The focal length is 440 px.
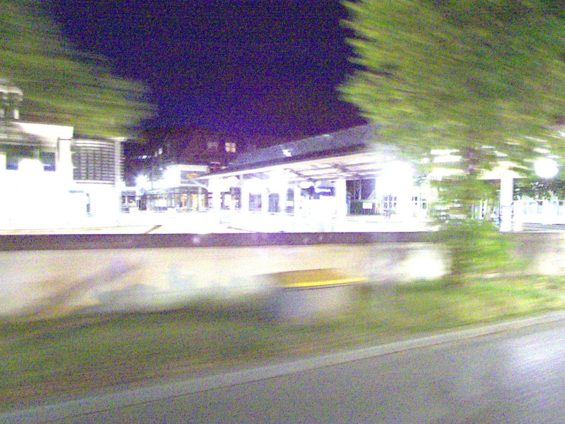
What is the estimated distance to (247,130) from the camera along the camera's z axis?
66.1 meters

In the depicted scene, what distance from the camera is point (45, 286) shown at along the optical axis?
17.7ft

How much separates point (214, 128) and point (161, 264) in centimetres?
5913

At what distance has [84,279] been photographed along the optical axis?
5164 mm

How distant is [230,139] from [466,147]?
5641 cm

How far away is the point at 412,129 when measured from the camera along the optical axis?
797cm

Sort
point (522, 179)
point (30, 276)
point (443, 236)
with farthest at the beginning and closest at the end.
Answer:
1. point (522, 179)
2. point (443, 236)
3. point (30, 276)

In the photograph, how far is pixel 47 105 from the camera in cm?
372

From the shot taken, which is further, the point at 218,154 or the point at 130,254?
the point at 218,154

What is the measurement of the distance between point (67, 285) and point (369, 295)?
14.2ft

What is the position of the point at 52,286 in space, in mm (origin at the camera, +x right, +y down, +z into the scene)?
(-2896, 895, 5426)

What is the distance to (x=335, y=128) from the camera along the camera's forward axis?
24.0 m

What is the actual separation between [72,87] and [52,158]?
69 centimetres

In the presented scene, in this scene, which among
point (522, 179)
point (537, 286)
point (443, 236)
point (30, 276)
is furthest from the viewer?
point (522, 179)

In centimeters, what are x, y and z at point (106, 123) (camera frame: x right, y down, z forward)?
(-191, -92, 469)

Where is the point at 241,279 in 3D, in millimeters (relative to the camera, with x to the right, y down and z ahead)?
(-643, 1000, 6760)

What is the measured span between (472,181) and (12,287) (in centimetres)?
723

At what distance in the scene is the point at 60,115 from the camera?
4778mm

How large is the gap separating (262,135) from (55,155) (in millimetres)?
63957

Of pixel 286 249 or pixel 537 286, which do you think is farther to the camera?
pixel 537 286

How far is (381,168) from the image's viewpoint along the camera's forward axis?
19.3 ft

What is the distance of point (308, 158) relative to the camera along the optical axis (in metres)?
18.5
